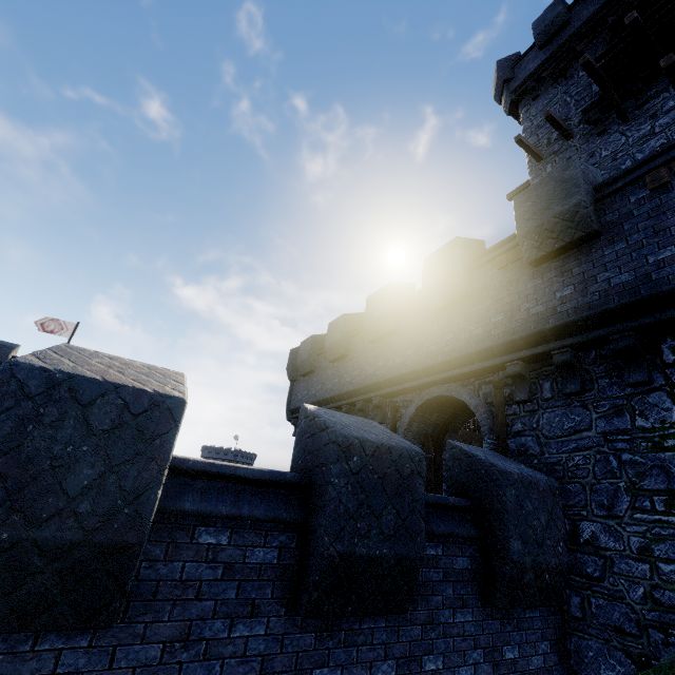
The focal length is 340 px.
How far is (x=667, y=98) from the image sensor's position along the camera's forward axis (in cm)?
1106

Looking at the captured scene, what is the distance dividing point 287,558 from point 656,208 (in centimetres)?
785

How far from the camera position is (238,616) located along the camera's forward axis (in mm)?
3283

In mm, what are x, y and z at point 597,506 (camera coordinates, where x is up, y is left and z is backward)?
(-2804, -4306, -5590)

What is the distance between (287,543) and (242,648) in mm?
925

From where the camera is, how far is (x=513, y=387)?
756 cm

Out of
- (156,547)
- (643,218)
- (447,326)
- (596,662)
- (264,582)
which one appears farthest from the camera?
(447,326)

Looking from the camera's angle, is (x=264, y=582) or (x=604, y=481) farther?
(x=604, y=481)

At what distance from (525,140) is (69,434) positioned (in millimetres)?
17818

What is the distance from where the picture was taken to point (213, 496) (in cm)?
347

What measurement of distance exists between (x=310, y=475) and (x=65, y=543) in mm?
2319

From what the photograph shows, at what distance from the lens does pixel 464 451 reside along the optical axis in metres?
5.86

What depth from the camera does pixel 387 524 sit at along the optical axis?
381 centimetres

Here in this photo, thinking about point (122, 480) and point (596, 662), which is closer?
point (122, 480)

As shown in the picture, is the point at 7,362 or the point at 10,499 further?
the point at 7,362

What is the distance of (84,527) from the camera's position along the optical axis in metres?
2.53

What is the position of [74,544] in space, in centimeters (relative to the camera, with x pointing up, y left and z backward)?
(-153, 194, -248)

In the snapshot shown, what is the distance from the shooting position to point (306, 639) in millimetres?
3520

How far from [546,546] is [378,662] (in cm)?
298

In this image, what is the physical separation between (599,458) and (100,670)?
23.3 ft

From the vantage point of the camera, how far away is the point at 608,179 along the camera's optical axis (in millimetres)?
6680

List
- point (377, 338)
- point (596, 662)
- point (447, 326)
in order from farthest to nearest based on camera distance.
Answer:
point (377, 338)
point (447, 326)
point (596, 662)

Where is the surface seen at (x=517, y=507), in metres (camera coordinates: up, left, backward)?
(-2.51, -2.65, -4.97)
